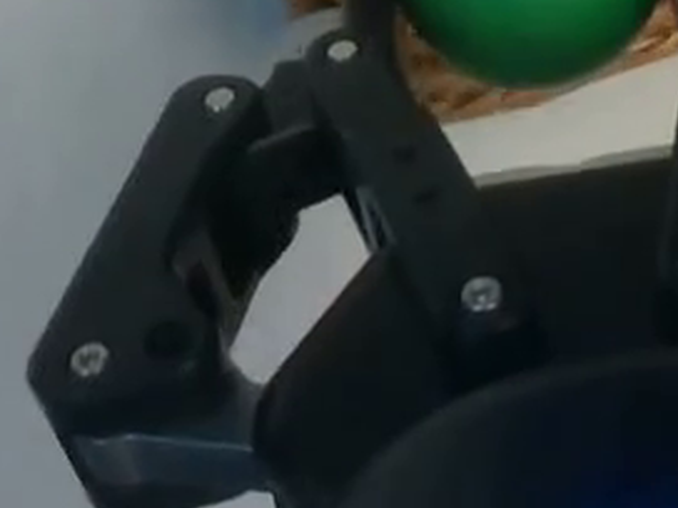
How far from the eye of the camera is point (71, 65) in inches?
15.41

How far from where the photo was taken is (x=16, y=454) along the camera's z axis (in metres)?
0.450

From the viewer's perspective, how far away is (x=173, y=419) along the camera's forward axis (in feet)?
0.508

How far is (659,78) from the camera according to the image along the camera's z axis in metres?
0.423

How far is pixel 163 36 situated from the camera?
0.392 metres
